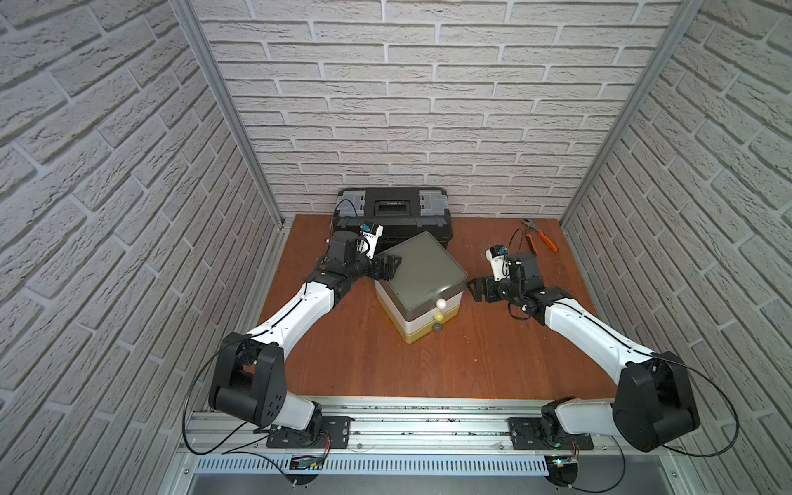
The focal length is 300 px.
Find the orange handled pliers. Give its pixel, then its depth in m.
(529, 232), 1.197 m
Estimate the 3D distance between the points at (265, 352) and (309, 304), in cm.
13.0
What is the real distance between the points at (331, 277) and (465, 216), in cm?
75.4
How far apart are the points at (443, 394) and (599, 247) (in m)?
0.736
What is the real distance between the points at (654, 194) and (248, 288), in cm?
129.0
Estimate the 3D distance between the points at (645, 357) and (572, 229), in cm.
86.6
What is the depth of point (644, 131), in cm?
85.4
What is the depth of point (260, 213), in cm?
112.8
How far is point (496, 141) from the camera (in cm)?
100.3
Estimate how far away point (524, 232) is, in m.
1.202
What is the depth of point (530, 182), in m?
1.126
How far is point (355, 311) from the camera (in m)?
0.977
